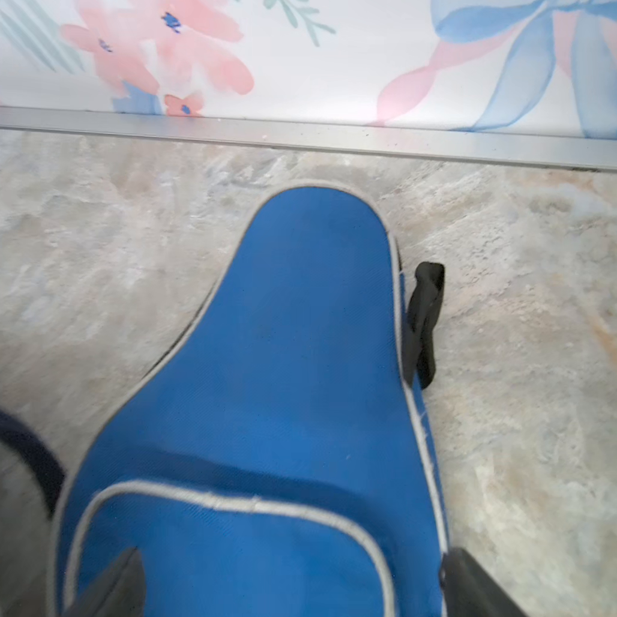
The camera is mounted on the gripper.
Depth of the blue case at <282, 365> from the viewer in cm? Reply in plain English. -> The camera is 18.6 cm from the blue case at <282, 365>.
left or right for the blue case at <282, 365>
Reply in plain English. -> Left, judging by the image.
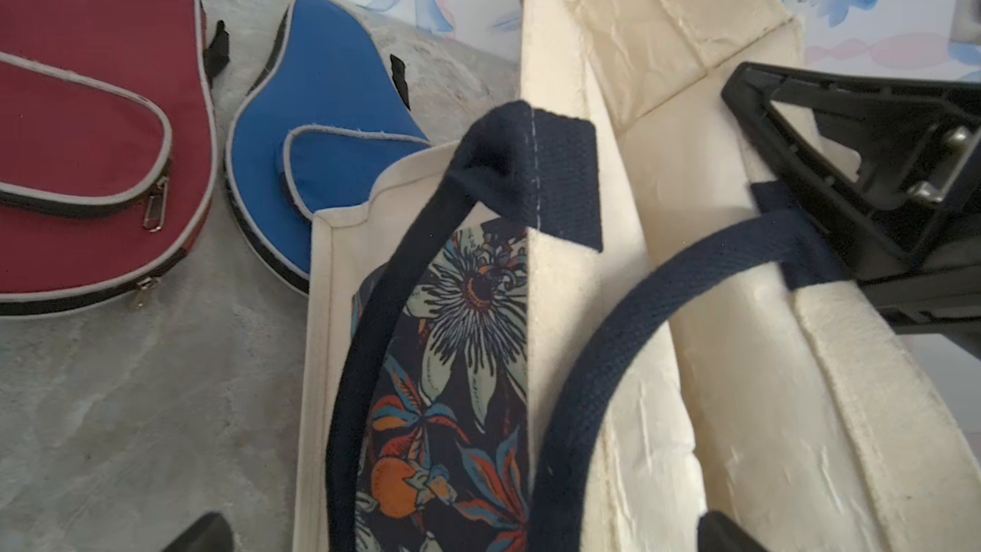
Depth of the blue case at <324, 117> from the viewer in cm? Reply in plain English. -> The camera is 37.0 cm from the blue case.
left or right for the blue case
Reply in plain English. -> Left, judging by the image.
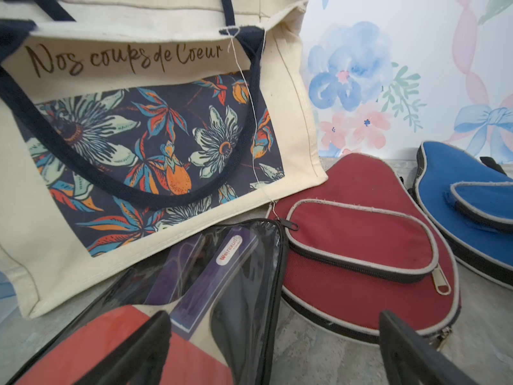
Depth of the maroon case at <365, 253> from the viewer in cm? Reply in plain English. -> The camera is 19.6 cm from the maroon case at <365, 253>.
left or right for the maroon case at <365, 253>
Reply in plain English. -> Right, judging by the image.
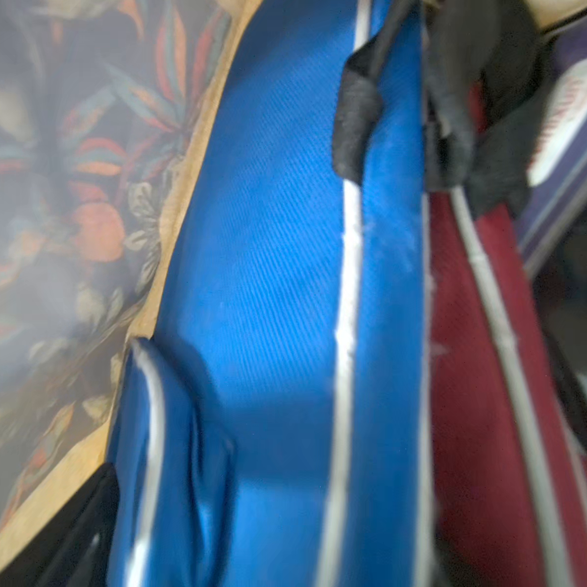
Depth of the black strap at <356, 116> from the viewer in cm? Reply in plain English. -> The camera is 8.0 cm from the black strap at <356, 116>.
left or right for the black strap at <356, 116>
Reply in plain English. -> Right, judging by the image.
